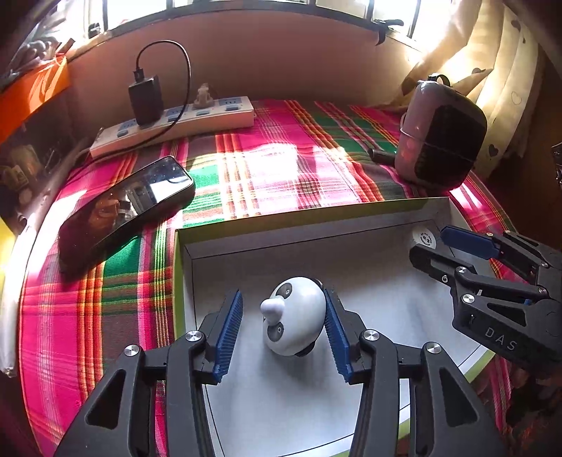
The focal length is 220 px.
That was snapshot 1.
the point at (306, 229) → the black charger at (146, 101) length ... 10.8 in
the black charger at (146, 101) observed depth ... 8.1 in
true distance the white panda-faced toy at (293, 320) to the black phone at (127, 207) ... 6.7 in
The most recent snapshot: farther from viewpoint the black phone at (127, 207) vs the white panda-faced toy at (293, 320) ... the black phone
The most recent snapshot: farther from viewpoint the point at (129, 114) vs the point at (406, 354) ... the point at (129, 114)
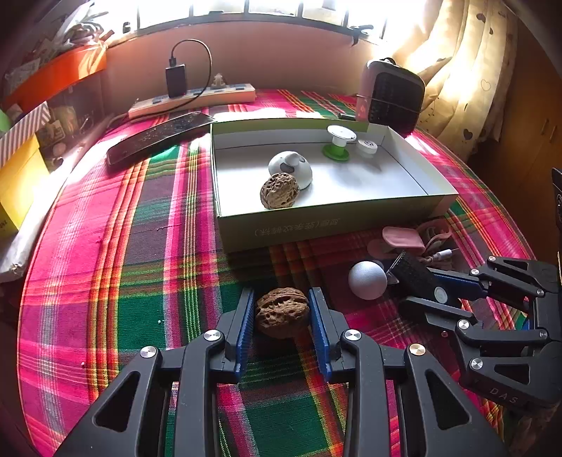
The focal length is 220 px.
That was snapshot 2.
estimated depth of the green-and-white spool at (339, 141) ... 8.5 in
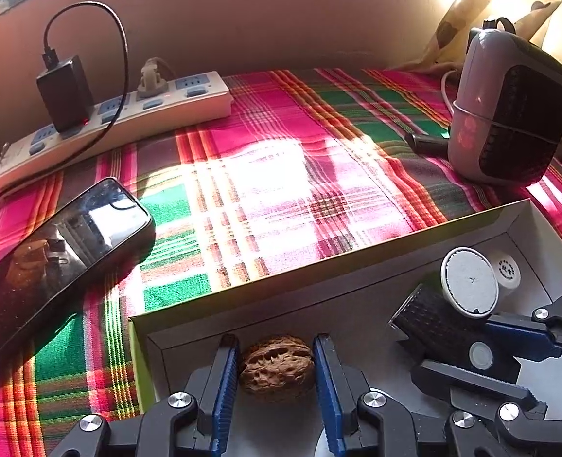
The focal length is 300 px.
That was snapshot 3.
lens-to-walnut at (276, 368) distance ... 3.8 in
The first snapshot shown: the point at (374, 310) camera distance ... 5.3 in
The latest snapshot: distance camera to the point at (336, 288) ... 5.2 in
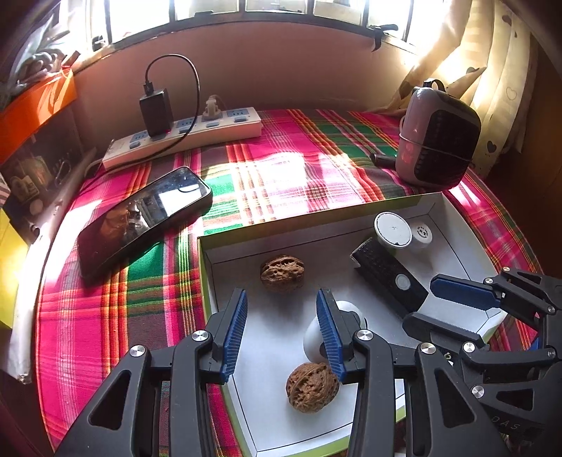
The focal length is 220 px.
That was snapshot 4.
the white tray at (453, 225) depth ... 6.8 in
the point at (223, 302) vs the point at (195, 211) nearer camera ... the point at (223, 302)
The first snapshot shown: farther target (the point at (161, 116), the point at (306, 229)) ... the point at (161, 116)
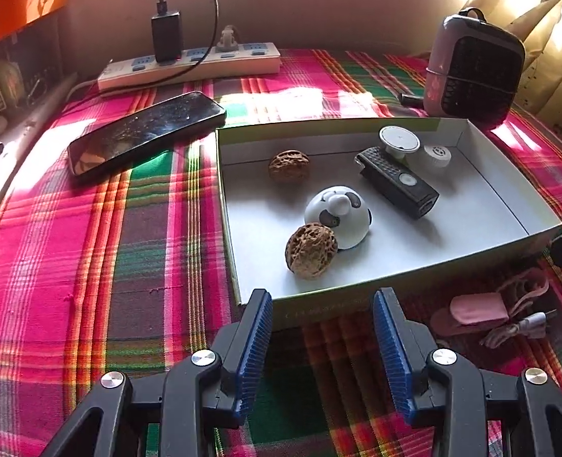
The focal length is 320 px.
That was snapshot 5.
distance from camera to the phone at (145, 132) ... 10.4 in
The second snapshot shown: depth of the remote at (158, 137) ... 8.9 in
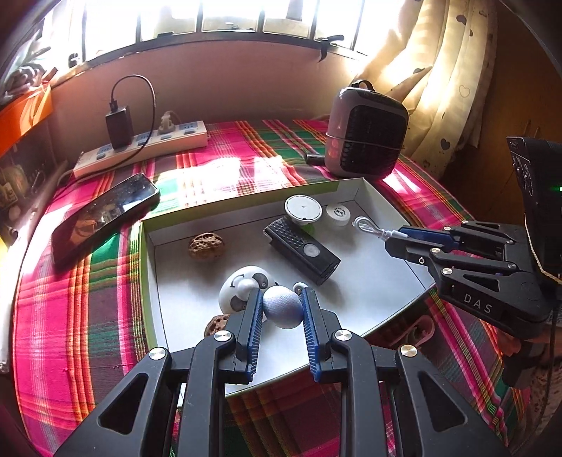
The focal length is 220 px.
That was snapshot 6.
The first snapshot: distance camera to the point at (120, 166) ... 8.4 in
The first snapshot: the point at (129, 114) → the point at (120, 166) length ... 8.5 in
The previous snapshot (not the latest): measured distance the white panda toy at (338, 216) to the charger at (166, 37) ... 13.4 in
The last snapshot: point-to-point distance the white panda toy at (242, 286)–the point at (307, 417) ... 4.1 in
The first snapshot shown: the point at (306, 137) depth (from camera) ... 10.4 in
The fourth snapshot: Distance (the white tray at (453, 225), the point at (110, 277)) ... 13.3 in
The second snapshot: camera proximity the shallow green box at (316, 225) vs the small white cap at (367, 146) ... the shallow green box
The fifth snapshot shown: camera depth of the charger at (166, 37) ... 13.3 in
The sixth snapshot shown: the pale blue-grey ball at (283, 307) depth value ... 4.2 in
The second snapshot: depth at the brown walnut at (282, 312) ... 3.9 in
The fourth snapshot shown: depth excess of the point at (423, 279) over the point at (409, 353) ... 3.6 in
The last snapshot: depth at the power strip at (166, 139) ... 11.2 in
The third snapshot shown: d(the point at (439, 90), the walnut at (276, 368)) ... 17.5 in
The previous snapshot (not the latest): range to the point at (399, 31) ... 19.9 in
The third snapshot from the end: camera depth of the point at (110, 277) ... 5.8 in
